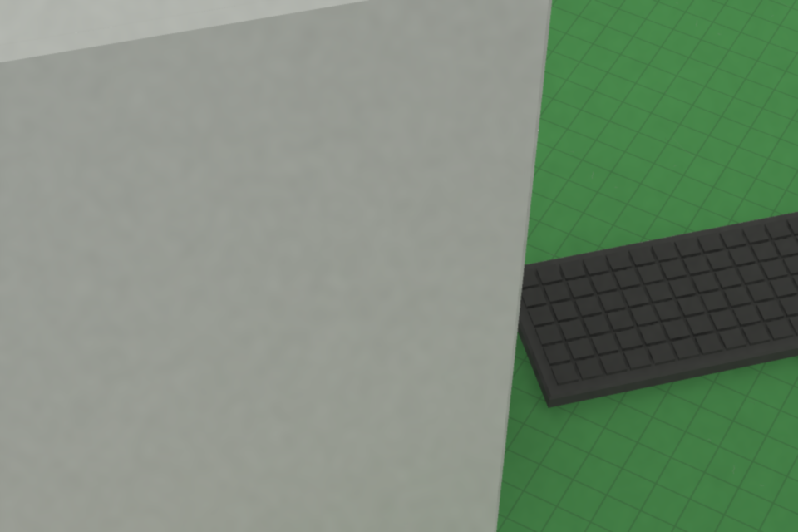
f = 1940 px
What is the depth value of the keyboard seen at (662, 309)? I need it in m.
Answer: About 1.5 metres.
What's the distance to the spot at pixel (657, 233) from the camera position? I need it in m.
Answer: About 1.5 metres.
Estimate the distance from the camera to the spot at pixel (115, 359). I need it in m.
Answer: About 0.9 metres.
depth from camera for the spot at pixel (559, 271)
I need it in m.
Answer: About 1.5 metres.
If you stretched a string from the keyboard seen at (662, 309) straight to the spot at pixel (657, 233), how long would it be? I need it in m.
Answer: About 0.1 metres.
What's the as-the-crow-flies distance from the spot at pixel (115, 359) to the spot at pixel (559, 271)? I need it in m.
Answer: About 0.6 metres.
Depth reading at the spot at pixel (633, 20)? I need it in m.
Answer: About 1.7 metres.
